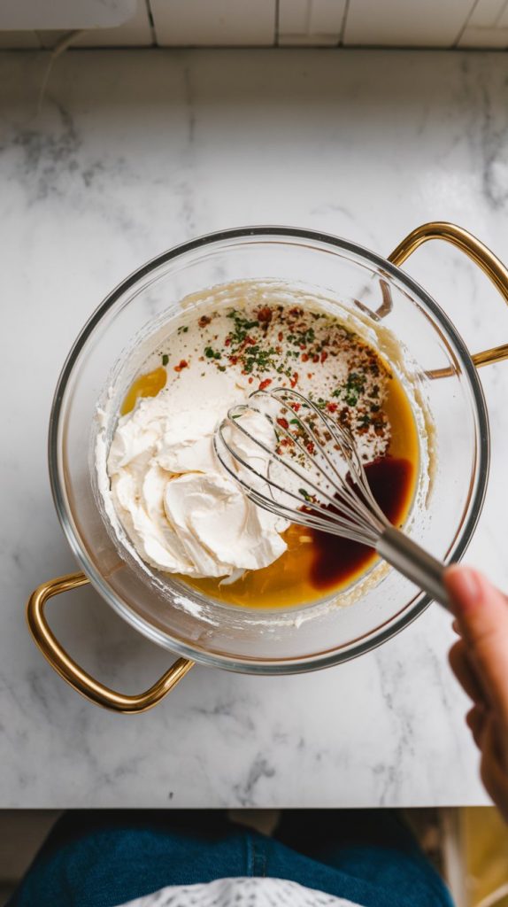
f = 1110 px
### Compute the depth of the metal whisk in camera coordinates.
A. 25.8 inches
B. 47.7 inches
A

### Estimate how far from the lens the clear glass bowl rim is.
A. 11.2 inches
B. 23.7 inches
B

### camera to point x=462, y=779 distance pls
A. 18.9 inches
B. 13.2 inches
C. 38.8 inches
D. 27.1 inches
D

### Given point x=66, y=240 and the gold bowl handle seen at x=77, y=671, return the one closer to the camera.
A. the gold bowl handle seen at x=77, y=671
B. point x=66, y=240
A

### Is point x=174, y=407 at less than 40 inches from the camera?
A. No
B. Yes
B

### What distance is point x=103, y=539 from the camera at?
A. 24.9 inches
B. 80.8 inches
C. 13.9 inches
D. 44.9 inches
A

